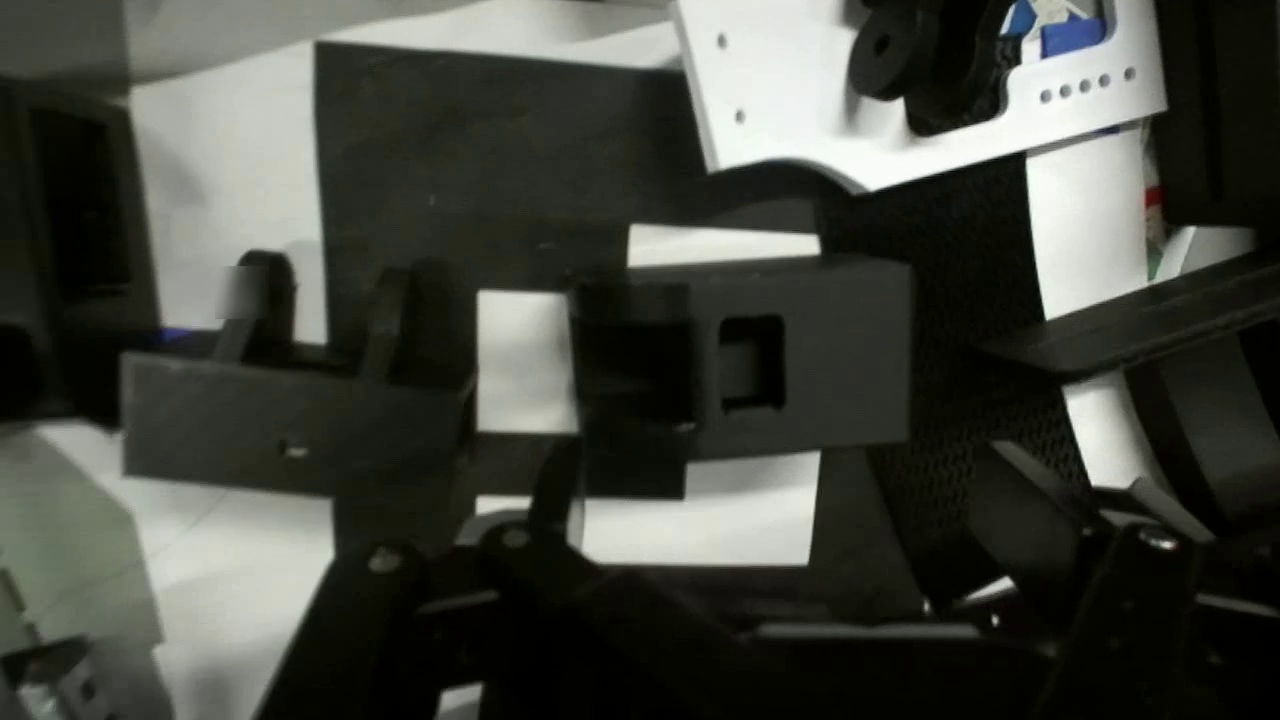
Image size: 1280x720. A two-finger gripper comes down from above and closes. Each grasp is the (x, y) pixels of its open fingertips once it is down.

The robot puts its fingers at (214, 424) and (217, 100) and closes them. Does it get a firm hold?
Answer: No

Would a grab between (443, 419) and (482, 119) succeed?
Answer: No

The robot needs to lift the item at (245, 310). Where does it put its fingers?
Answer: [[376, 214], [383, 507]]

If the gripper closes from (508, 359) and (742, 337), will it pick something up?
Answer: No

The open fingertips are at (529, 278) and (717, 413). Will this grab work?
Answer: No

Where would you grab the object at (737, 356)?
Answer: [[662, 472], [831, 201]]

